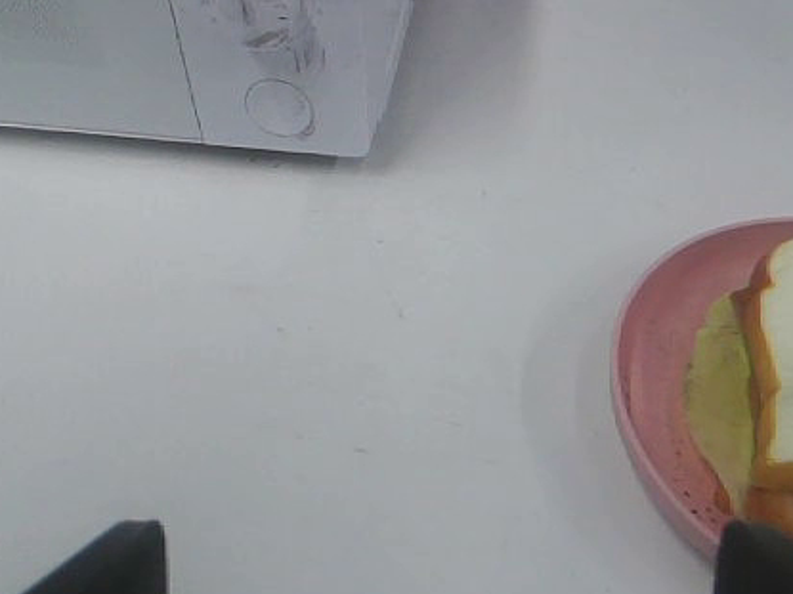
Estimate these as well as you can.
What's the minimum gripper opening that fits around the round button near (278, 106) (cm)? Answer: Just about 3.5 centimetres.
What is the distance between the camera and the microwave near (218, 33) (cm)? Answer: Its depth is about 47.2 centimetres.
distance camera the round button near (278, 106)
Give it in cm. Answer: The camera is 50.1 centimetres from the round button near (278, 106).
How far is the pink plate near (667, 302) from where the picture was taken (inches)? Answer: It's roughly 17.9 inches from the lens.
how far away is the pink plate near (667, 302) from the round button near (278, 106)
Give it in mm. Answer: Close to 225 millimetres.
